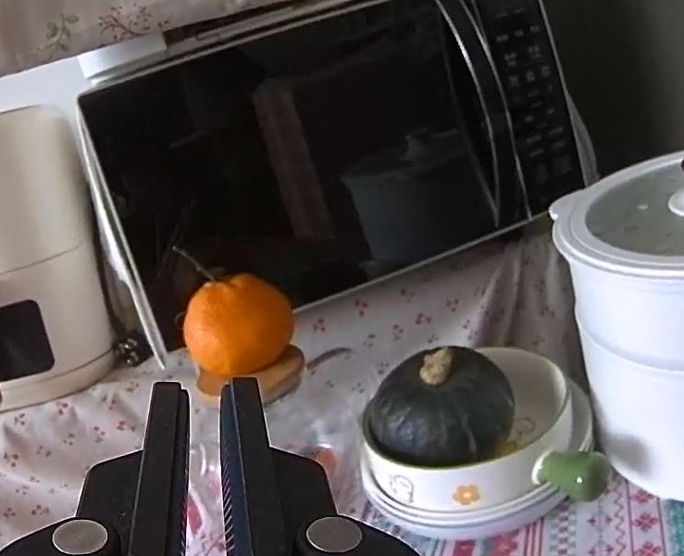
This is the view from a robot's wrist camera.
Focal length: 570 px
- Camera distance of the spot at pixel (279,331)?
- The depth is 50.1 cm.
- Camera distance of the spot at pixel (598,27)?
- The depth is 82.0 cm.
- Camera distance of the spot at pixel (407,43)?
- The depth is 60.0 cm.
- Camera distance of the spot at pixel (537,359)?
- The depth is 50.9 cm.
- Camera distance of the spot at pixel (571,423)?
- The depth is 45.3 cm.
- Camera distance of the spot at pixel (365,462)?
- The depth is 49.4 cm.
